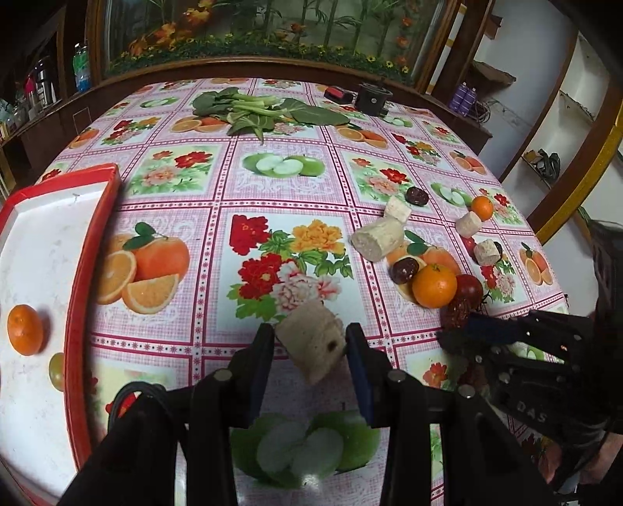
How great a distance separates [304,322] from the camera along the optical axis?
0.108 m

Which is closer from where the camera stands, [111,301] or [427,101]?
[111,301]

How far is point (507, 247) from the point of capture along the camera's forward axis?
25.1 cm

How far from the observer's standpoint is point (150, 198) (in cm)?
17.9

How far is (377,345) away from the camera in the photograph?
0.485 ft

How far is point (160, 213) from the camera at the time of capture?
173 mm

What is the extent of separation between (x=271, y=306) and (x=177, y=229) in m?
0.099

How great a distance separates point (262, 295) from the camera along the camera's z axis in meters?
0.152

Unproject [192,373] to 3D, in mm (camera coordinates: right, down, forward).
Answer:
(-66, 60, 116)

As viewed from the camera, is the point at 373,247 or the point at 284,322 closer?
the point at 284,322

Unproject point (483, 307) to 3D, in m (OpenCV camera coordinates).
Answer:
(0.171, 0.039, 0.187)

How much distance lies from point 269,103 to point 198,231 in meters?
0.248

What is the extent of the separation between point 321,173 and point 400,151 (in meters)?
0.178

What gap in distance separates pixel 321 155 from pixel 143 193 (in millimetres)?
200

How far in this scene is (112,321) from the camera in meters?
0.117

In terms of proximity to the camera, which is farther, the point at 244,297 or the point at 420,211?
the point at 420,211

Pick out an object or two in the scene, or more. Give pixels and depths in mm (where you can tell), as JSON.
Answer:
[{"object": "pale cut chunk", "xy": [311, 342], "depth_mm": 100}, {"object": "greenish fruit", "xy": [57, 371]}, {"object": "red tray", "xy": [83, 280]}]

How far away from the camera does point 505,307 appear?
7.63 inches
